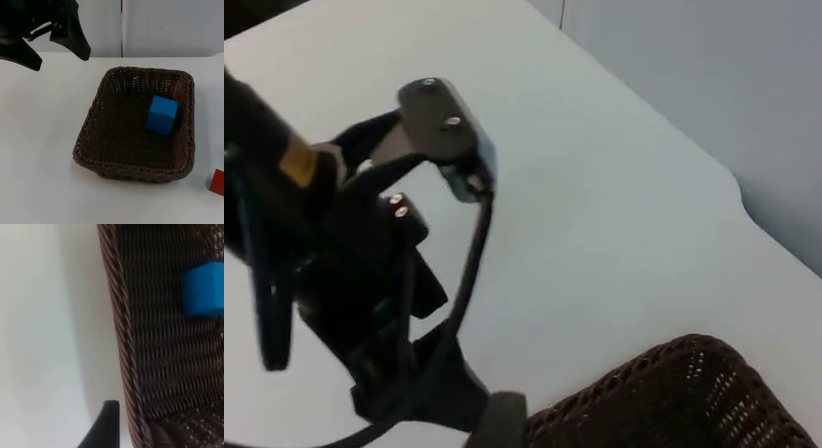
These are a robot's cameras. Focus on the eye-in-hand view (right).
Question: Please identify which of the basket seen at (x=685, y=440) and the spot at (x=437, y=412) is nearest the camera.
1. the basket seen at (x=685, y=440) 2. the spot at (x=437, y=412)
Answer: 2. the spot at (x=437, y=412)

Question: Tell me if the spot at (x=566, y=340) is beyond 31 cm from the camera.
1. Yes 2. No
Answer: 1. Yes

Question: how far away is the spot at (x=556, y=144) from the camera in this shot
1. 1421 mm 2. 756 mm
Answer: 2. 756 mm

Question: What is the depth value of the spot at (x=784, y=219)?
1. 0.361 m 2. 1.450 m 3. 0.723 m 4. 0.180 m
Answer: 3. 0.723 m

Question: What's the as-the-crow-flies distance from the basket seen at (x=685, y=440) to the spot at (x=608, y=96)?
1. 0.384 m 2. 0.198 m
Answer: 1. 0.384 m

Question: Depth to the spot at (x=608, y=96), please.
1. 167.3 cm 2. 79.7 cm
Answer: 2. 79.7 cm

